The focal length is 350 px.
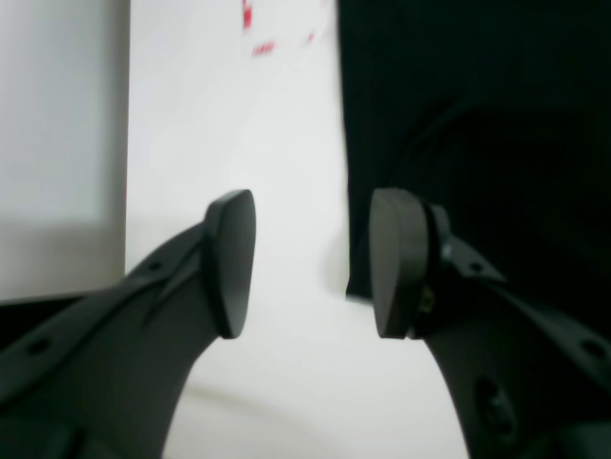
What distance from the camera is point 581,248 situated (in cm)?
18.6

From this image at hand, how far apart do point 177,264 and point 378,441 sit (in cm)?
21.3

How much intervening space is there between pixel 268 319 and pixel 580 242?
214 millimetres

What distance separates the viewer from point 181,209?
32.6 cm

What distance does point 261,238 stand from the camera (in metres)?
0.282

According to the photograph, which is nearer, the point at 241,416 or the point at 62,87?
the point at 241,416

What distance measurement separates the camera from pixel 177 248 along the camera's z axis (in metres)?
0.091

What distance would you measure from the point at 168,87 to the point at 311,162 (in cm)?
18.2

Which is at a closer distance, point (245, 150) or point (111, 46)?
point (245, 150)

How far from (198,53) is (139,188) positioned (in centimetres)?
14.2

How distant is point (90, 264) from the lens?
479mm

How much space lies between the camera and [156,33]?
1.180ft

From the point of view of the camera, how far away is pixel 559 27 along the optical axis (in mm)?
195

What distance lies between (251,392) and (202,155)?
0.678 feet

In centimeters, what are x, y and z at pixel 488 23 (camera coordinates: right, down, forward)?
(11.6, -13.0, 21.3)

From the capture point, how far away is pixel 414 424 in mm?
220

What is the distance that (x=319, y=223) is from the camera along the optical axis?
25.9 centimetres

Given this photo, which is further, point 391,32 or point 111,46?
point 111,46

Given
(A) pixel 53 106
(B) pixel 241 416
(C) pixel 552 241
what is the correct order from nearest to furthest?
(C) pixel 552 241 → (B) pixel 241 416 → (A) pixel 53 106

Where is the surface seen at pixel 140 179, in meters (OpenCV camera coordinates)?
(-0.165, -0.050, 0.356)

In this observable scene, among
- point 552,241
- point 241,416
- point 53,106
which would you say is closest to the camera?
point 552,241

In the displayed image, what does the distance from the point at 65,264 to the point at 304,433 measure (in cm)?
39.0

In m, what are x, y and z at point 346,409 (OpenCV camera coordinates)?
(0.029, 0.126, 0.240)
